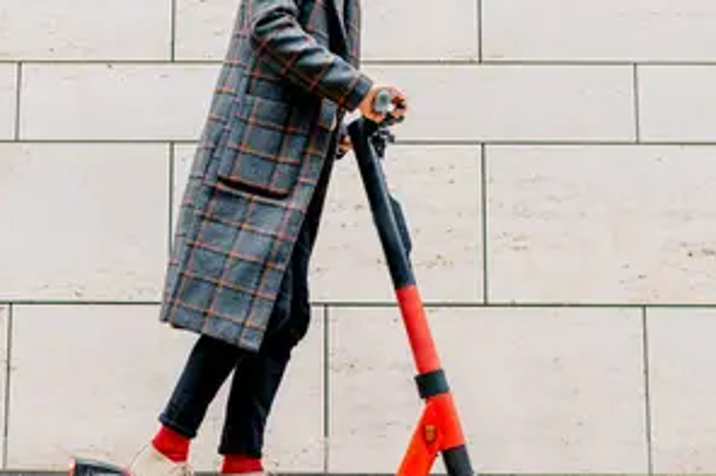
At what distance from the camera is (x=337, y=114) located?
301 cm

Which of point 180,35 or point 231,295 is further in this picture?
point 180,35

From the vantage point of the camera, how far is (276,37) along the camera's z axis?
286 centimetres

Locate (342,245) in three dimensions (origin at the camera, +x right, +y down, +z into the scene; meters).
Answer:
(-0.07, 0.03, 4.26)

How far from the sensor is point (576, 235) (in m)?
4.29

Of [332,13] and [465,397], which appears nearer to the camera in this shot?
[332,13]

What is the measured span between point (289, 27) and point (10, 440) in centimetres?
223

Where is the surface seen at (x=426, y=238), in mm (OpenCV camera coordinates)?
(281, 0, 4268)

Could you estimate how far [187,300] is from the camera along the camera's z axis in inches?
111

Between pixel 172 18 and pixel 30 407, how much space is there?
1.72m

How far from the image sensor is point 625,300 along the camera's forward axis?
4.25 meters

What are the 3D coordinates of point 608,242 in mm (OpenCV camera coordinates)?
(1020, 20, 4281)

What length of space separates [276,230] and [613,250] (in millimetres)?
1908

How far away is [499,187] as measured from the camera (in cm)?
431

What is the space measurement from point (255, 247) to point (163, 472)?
2.18ft

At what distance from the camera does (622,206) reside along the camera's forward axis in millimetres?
4304

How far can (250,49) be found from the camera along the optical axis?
2.97m

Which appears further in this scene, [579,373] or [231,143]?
[579,373]

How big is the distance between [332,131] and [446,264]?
1.36 m

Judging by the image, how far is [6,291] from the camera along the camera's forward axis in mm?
4216

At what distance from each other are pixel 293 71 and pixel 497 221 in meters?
1.64
